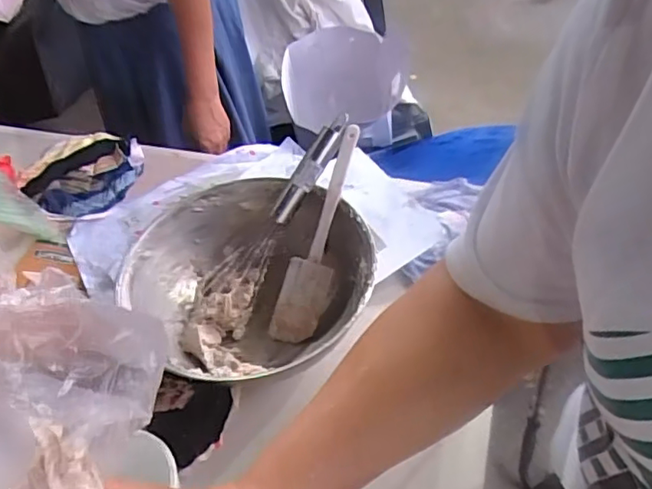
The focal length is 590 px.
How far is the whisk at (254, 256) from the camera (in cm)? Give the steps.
Edge pixels: (353, 124), (193, 323)
True size: about 26.8 cm
Size in the image = sqrt((353 - 193)^2 + (323 - 124)^2) = 255 px
Distance = focal length * true size / size in the image = 590 * 26.8 / 255 = 62.0 cm
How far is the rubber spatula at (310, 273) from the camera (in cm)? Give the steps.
Edge pixels: (358, 126), (285, 341)
True size: about 23.6 cm
Size in the image = sqrt((358 - 285)^2 + (341 - 126)^2) = 227 px
Distance = focal length * true size / size in the image = 590 * 23.6 / 227 = 61.3 cm
